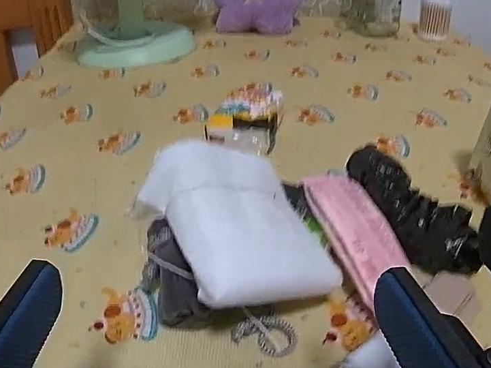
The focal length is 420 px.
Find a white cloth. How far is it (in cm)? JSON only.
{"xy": [250, 249], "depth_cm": 16.9}
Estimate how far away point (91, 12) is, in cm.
72.1
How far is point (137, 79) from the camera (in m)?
0.486
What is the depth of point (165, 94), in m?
0.443
